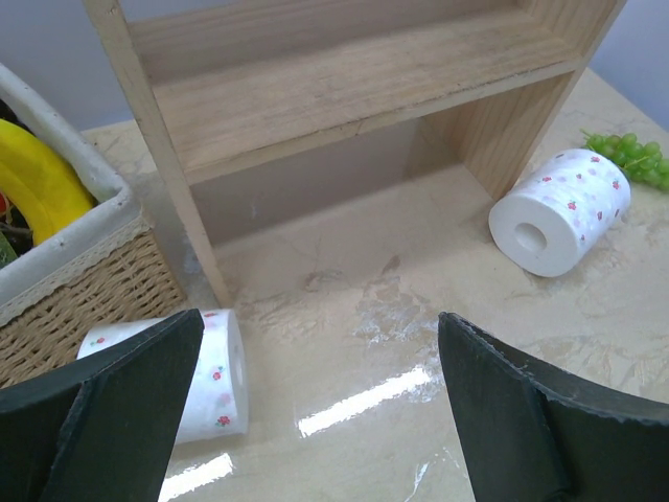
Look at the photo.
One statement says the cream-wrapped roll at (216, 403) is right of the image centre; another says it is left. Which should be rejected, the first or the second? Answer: the first
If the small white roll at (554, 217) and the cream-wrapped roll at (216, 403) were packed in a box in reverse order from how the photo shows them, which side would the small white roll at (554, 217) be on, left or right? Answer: left
